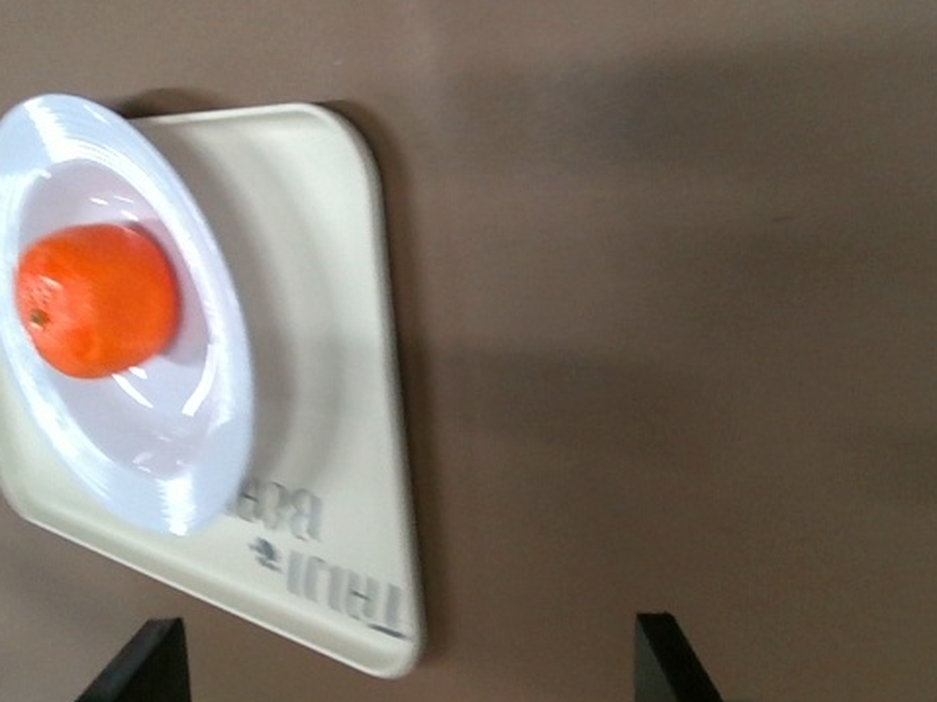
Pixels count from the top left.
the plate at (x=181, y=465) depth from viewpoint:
39.8 cm
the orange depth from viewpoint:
34.6 cm
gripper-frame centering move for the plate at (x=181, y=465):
13.5 cm to the left, then 2.8 cm down
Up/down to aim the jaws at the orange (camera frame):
Up
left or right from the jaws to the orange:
Left
